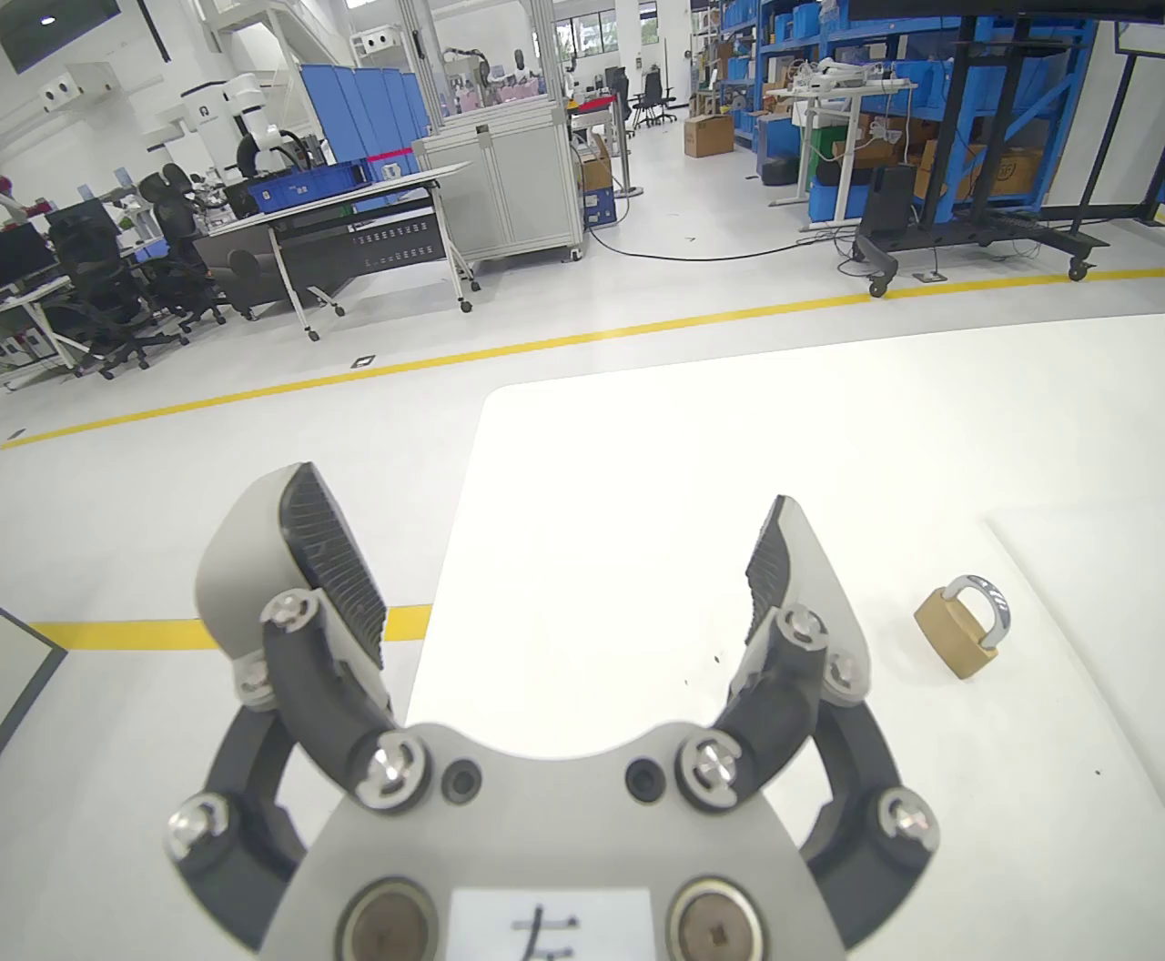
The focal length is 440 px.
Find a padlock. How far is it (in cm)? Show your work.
Position in the image: (955, 630)
Edges: (943, 587), (993, 658)
Size in the image = √((993 − 943)² + (658 − 587)²) = 87 px
Real size ≈ 4.4 cm
Distance from the camera = focal length × real size ÷ size in the image = 440 × 4.4 ÷ 87 = 22.3 cm
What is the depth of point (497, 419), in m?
0.49
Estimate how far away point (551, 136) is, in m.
2.44
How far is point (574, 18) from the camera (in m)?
4.97
